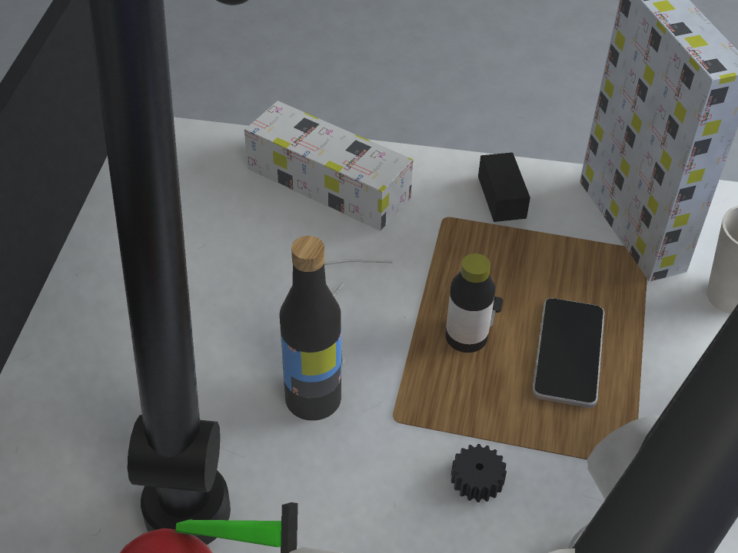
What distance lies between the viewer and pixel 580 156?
7.696 ft

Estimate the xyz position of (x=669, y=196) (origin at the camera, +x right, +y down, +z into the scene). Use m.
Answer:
(0.331, -0.088, 1.170)

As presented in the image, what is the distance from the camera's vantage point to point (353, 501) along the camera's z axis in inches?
41.51

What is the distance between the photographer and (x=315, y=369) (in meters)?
1.054

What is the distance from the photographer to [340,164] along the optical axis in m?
1.292

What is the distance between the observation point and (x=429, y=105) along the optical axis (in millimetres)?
2457

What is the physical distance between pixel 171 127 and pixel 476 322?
1.619ft

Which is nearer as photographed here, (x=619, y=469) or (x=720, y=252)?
(x=619, y=469)

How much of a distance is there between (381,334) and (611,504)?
2.025 feet

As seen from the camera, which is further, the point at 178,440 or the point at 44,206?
the point at 44,206

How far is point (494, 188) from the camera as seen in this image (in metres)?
1.310

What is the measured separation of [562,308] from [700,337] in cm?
15.8

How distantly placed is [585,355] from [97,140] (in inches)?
26.15

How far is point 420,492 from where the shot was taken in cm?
106.3

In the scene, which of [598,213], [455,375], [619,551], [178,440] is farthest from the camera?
[598,213]

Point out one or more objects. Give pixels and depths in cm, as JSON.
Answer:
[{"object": "block", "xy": [503, 187], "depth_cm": 131.2}, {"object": "box", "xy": [329, 164], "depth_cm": 129.1}]

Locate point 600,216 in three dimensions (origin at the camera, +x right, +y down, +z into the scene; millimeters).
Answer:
(289, -75, 1335)

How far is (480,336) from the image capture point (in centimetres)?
116.6
